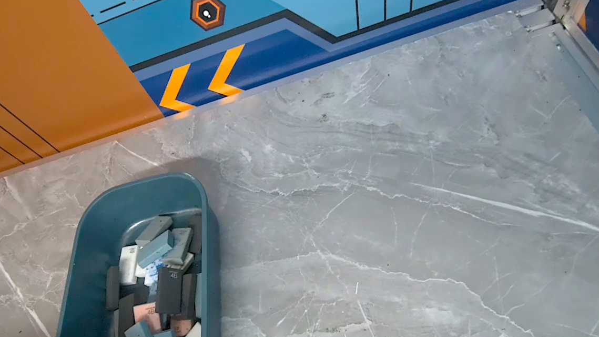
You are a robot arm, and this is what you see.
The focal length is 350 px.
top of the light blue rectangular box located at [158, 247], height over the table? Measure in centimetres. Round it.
4 cm
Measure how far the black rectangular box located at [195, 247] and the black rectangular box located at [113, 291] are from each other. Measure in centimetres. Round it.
10 cm
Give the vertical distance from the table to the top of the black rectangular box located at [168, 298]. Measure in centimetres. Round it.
5 cm
